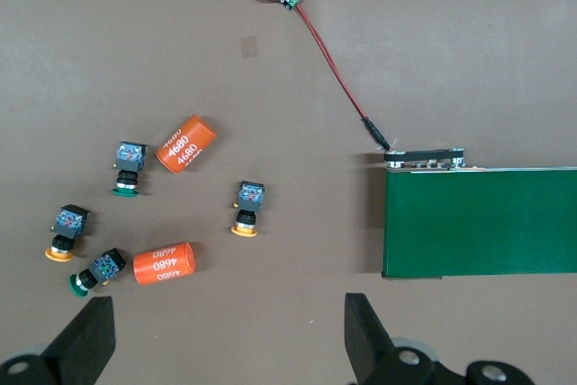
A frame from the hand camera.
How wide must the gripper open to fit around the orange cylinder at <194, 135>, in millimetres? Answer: 44 mm.
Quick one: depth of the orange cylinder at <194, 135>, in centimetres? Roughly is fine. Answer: 55 cm.
